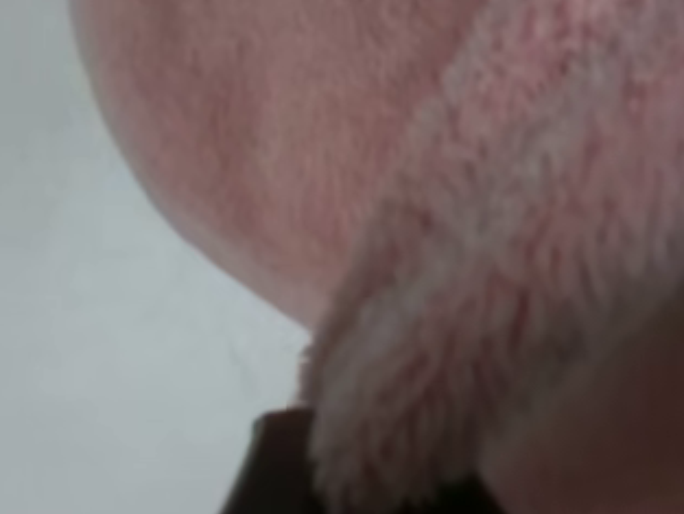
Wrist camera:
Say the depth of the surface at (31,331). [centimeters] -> It's roughly 23.7 centimeters from the lens.
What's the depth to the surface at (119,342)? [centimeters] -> Looks like 23.3 centimeters.
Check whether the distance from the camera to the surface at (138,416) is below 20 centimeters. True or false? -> false
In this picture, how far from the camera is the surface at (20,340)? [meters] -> Somewhere near 0.238 meters.
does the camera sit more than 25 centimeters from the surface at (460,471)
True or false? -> false
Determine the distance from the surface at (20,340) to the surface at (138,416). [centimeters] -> Somewhere around 2.6 centimeters.
